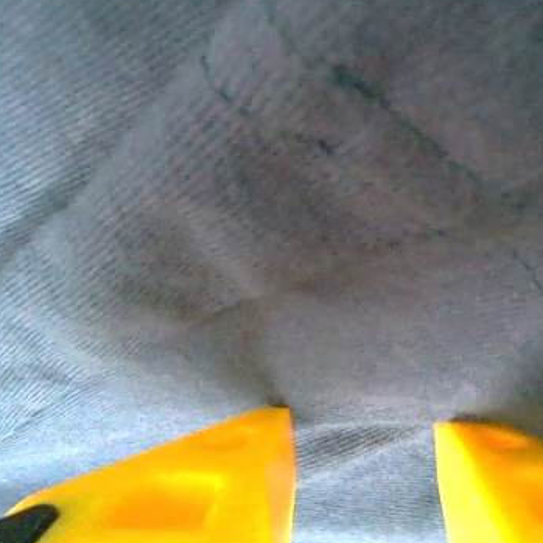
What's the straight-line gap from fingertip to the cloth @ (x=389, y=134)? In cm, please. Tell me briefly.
My estimate: 5.4 cm.

